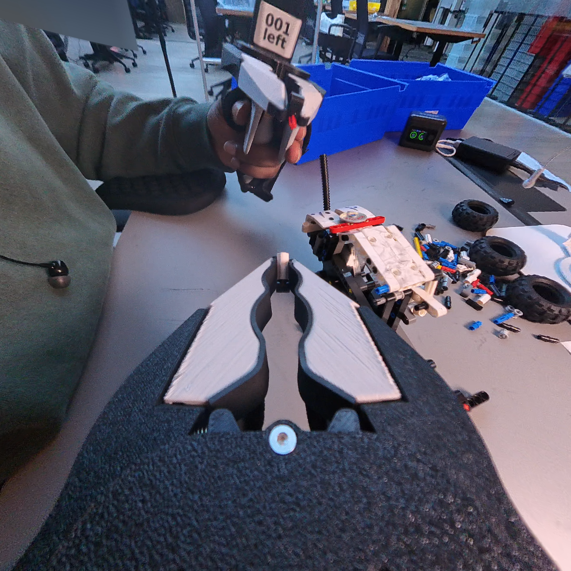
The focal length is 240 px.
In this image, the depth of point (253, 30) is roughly 226 millimetres.
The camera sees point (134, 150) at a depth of 316 millimetres.
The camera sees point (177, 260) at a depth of 273 millimetres.
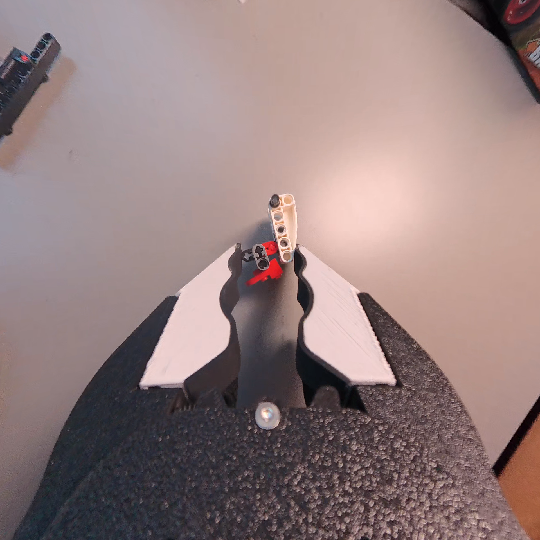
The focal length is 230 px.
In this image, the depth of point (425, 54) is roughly 188 millimetres.
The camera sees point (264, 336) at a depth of 159 millimetres.
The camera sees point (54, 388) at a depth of 149 millimetres.
